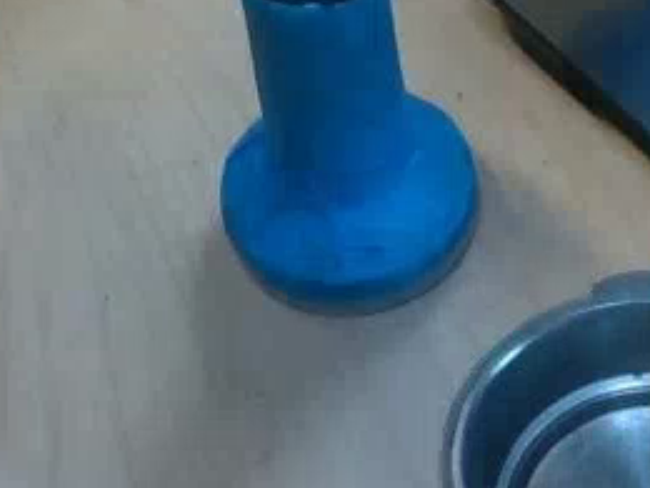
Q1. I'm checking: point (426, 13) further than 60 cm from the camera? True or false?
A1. False.

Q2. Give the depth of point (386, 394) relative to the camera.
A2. Approximately 28.2 cm.

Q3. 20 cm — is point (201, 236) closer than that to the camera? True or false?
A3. False.

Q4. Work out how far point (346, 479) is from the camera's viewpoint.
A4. I'd estimate 27.2 cm.

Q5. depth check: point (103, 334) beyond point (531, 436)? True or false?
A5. True.

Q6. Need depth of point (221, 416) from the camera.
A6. Point (221, 416) sits about 28.3 cm away.

